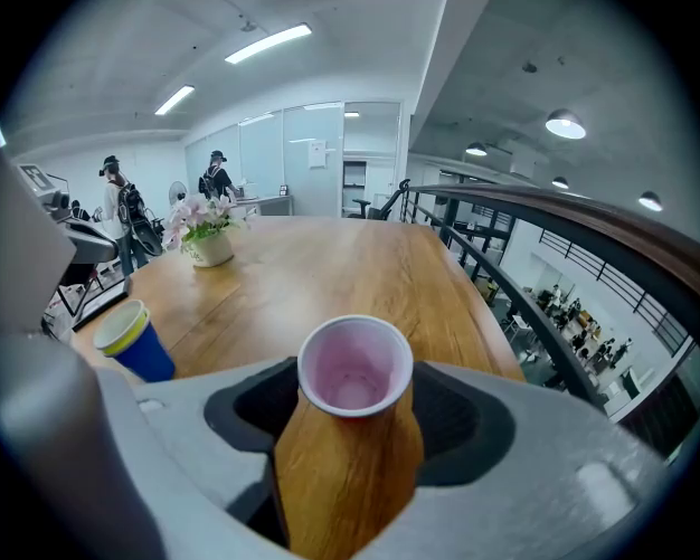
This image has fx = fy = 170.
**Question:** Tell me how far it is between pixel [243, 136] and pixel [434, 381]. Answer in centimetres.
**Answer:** 439.2cm

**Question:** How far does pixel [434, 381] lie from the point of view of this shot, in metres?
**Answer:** 0.065m

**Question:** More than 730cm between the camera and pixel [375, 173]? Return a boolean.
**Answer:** false

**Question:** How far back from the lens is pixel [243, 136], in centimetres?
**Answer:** 246.0cm

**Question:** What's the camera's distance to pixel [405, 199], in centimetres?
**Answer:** 303.7cm

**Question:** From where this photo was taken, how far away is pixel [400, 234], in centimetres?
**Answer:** 61.3cm

